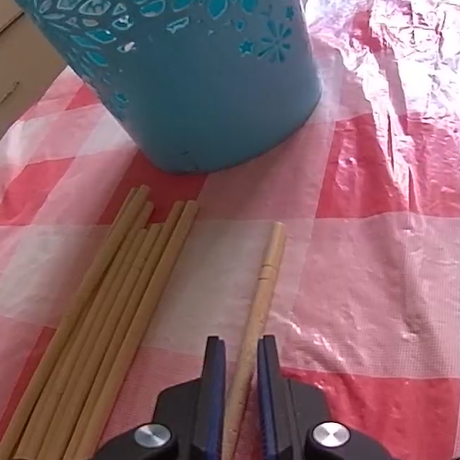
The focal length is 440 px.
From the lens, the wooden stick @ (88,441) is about 13.1 cm away.
